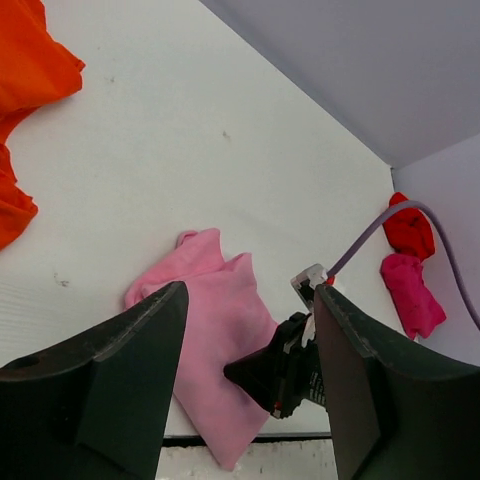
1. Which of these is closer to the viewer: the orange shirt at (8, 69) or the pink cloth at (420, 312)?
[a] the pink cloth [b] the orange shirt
b
